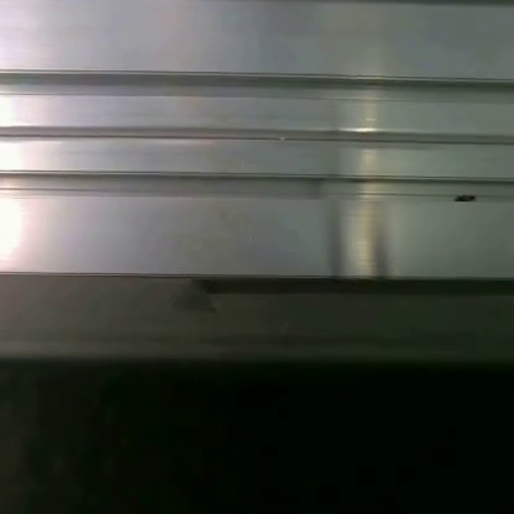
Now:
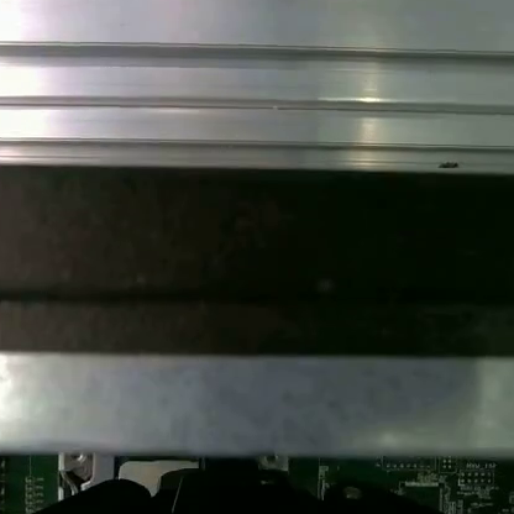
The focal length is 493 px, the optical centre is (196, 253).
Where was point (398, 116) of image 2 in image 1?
[410, 147]
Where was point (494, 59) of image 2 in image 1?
[510, 88]
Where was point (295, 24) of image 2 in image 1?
[302, 51]
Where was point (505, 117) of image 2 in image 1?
out of view
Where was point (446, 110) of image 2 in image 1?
[460, 140]
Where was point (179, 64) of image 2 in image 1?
[181, 93]
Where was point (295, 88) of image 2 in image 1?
[303, 118]
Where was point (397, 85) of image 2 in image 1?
[408, 115]
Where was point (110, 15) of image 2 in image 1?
[109, 43]
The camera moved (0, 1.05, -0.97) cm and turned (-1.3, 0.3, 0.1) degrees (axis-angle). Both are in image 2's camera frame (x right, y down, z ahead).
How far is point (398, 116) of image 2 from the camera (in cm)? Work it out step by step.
Match in image 1: (410, 147)
Lens distortion: small
Corrected for the turn = (410, 147) rotated by (1.3, -0.3, -0.1) degrees = (408, 135)
Shift in y = 135 - 116 = 19 px
Pixels from centre = 135 - 253 = -118 px
Depth = (focal length * move down - pixels from centre * move ahead) / shift = (493 * 1.05 - (-118) * (-0.97)) / 19 = (517.65 - 114.46) / 19 = 403.19 / 19 = 21.2 cm
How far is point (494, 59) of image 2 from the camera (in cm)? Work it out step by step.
Match in image 1: (510, 88)
Lens distortion: too large to triangulate
Depth by eye ~ 20.7 cm
